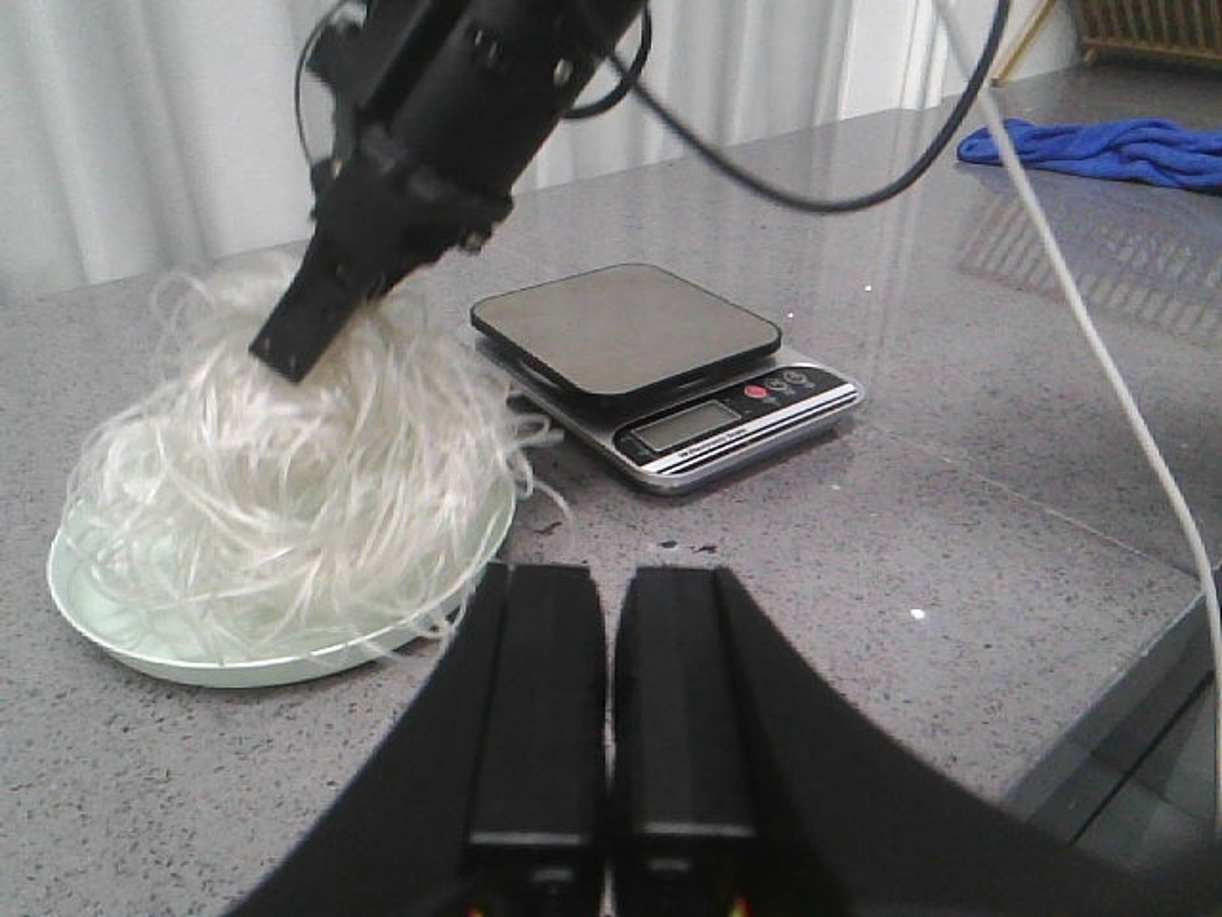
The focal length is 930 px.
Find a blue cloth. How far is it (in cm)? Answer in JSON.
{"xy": [1108, 151], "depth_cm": 92.5}
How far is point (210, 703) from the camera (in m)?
0.326
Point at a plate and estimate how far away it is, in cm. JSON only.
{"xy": [191, 667], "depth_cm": 31.5}
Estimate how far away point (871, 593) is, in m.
0.380
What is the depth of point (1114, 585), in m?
0.386
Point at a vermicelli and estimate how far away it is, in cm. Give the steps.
Position in the image: (289, 480)
Edges: (194, 684), (391, 303)
Size in the image = √((391 - 194)² + (684 - 303)²) = 429 px
Real size ≈ 14.8 cm
Distance = focal length · real size / size in the image = 930 · 14.8 / 429 = 32.1 cm
